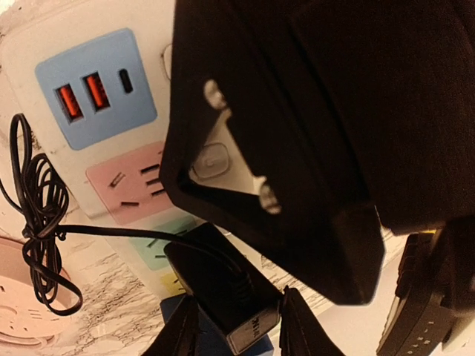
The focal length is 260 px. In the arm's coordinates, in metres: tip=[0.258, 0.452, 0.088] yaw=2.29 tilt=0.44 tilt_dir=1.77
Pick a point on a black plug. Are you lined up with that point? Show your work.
Black plug: pixel (241, 302)
Spot straight below the gripper: (234, 305)
Gap right in the image ≈ 0.003 m
Gap up in the image ≈ 0.004 m
Image right, in the arm's axes = (cos(yaw), sin(yaw)) = (cos(2.29), sin(2.29)) = (-0.659, 0.752)
Image up, in the arm's axes = (-sin(yaw), cos(yaw)) = (-0.752, -0.659)
Move = gap right · image right + gap up · image up = 0.003 · (-0.659, 0.752) + 0.004 · (-0.752, -0.659) = (-0.005, 0.000) m
Target = tip + move = (0.258, 0.452) + (-0.005, 0.000) = (0.253, 0.452) m
Distance to move = √((-0.005)² + 0.000²) = 0.005 m
Lined up (within 0.02 m)? 0.005 < 0.02, so yes
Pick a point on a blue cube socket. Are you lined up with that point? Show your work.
Blue cube socket: pixel (94, 84)
Spot straight below the gripper: (234, 305)
Gap right in the image ≈ -0.030 m
Gap up in the image ≈ 0.075 m
Image right, in the arm's axes = (cos(yaw), sin(yaw)) = (cos(2.29), sin(2.29)) = (-0.659, 0.752)
Image up, in the arm's axes = (-sin(yaw), cos(yaw)) = (-0.752, -0.659)
Move = gap right · image right + gap up · image up = -0.030 · (-0.659, 0.752) + 0.075 · (-0.752, -0.659) = (-0.037, -0.072) m
Target = tip + move = (0.258, 0.452) + (-0.037, -0.072) = (0.221, 0.380) m
Distance to move = √((-0.037)² + (-0.072)²) = 0.081 m
Lined up (within 0.02 m)? 0.081 ≥ 0.02, so no
